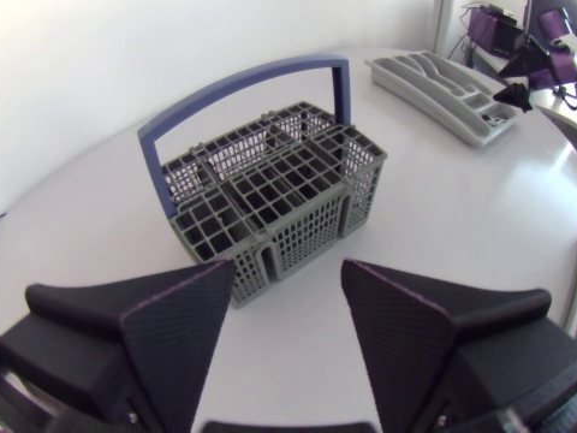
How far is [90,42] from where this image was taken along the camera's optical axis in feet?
1.235

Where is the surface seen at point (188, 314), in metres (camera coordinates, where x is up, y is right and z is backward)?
(-0.027, -0.027, -0.067)

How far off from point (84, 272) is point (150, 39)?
0.507 metres

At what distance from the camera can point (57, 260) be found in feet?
1.124

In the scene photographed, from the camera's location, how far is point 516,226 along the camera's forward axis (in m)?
0.333

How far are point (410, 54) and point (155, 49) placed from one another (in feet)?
2.231

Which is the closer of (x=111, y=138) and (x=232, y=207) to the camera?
(x=232, y=207)

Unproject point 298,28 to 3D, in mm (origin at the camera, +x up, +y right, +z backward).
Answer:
(557, 31, -672)

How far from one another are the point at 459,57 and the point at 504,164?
1.182 m

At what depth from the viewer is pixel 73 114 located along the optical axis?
0.454 metres

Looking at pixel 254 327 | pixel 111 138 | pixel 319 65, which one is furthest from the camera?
pixel 111 138

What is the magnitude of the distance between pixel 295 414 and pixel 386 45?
122.9cm

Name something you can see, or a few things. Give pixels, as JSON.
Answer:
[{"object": "blue hoop handle", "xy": [239, 83]}]

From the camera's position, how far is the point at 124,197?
420 millimetres

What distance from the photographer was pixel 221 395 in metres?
0.240

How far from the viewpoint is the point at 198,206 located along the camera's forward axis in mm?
239

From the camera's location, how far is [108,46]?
1.349 ft

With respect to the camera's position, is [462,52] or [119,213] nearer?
[119,213]
